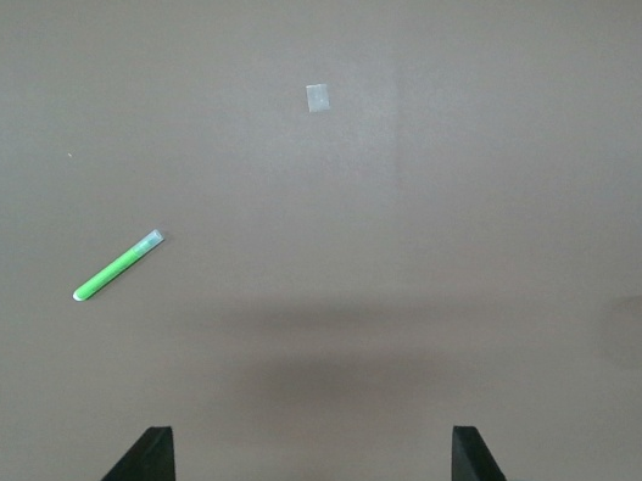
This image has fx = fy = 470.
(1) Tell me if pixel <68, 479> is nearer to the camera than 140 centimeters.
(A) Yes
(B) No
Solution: A
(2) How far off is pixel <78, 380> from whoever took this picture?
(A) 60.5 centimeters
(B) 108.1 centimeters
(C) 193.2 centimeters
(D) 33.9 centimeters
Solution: A
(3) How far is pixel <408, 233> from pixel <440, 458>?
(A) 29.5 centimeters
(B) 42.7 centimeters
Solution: A
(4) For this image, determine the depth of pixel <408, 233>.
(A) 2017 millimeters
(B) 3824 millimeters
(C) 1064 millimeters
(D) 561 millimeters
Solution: D
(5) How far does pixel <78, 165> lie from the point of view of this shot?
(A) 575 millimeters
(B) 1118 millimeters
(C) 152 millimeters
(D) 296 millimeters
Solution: A
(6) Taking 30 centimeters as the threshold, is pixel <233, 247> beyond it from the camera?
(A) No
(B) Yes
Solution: B
